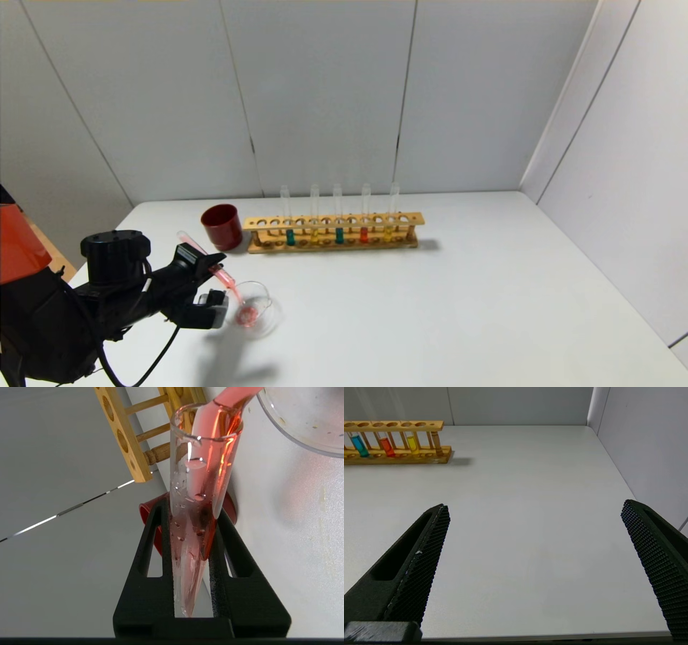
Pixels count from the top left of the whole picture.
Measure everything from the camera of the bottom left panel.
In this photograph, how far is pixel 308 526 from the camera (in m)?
0.182

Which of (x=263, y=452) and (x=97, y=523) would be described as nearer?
(x=263, y=452)

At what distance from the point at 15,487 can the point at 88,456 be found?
12.8cm

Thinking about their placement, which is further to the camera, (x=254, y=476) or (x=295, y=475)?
(x=254, y=476)

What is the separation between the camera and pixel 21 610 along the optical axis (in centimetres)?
39.9

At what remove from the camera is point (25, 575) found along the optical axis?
394 millimetres

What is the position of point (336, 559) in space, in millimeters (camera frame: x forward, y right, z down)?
(173, 122, 32)

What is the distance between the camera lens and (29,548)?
0.389m

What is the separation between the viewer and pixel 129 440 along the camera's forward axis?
0.197 m

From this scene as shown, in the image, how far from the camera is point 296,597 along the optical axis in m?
0.239

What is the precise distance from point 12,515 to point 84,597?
193mm

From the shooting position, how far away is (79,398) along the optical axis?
1.238ft

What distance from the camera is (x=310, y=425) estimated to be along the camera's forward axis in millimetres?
111

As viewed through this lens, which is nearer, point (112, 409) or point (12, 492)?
point (112, 409)

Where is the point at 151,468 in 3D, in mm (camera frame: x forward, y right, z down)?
(439, -39, -90)

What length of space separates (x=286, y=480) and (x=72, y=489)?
340 mm

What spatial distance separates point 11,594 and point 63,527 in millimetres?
143
